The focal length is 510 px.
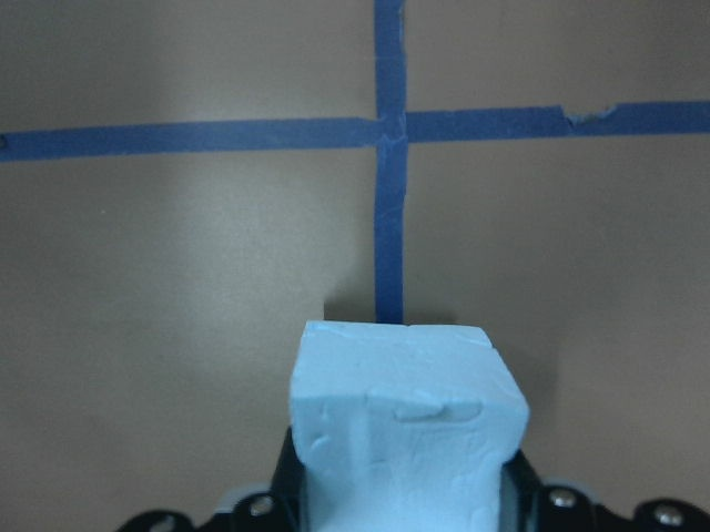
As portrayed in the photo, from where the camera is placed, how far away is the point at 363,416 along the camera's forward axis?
12.2cm

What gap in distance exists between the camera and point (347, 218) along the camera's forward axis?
176 mm

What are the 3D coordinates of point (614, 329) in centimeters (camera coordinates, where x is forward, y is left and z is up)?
(18.0, -8.8, -2.4)

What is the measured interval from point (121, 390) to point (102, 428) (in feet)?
0.068

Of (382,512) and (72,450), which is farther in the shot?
(72,450)

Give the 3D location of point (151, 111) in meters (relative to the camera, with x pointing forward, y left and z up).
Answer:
(0.172, 0.071, 0.051)

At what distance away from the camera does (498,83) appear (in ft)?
0.526

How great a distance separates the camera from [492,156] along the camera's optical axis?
0.547ft

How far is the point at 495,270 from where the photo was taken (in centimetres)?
17.7

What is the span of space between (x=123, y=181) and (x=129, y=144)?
0.043 feet

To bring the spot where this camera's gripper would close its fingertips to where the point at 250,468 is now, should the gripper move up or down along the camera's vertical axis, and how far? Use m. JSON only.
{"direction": "down", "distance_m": 0.024}

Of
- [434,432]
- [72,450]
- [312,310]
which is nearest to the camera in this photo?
[434,432]

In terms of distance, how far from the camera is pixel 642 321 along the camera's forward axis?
17.8cm

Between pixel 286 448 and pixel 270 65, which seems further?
pixel 270 65

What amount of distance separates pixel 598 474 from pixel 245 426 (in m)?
0.138

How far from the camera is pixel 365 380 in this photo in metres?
0.130

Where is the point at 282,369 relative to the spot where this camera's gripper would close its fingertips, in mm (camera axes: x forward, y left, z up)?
(35, 41, 19)

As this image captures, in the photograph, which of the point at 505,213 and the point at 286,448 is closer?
the point at 286,448

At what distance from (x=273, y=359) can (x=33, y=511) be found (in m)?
0.137

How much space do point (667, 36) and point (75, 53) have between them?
0.613 feet

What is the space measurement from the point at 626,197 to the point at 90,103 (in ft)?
0.594

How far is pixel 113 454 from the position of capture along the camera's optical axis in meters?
0.213

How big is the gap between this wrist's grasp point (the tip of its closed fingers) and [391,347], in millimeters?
36

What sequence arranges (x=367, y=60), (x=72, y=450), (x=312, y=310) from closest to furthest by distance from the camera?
(x=367, y=60), (x=312, y=310), (x=72, y=450)

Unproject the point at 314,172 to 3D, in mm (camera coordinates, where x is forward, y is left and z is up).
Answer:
(173, 16, 30)

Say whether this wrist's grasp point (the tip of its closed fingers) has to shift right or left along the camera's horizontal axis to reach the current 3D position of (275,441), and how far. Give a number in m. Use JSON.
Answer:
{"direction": "left", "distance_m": 0.045}

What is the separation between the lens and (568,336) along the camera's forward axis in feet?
0.596
